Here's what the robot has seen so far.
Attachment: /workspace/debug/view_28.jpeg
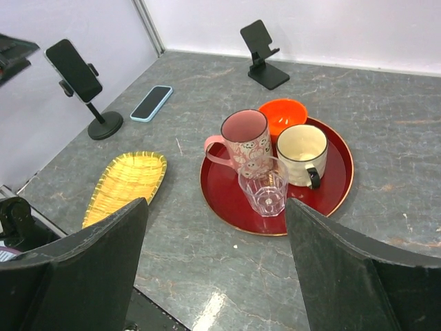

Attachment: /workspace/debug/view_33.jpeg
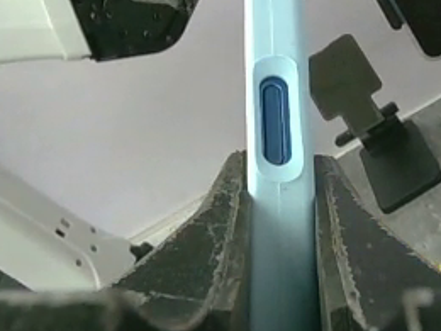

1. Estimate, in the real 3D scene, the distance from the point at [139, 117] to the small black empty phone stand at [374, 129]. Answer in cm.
30.9
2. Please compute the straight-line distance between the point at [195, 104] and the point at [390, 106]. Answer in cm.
28.2
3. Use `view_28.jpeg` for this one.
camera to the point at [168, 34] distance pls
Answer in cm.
101.1
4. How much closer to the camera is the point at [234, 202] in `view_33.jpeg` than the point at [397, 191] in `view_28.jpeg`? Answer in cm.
35.6
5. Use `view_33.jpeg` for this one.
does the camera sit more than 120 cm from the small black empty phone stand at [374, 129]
No.
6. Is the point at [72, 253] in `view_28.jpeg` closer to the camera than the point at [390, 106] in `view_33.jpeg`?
Yes.
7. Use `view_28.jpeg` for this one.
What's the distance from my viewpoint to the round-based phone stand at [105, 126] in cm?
80.2
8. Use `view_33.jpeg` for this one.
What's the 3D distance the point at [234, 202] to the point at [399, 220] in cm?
54.1
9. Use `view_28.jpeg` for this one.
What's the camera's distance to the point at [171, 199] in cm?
58.9
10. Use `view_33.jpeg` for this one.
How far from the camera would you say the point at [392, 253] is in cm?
8.9
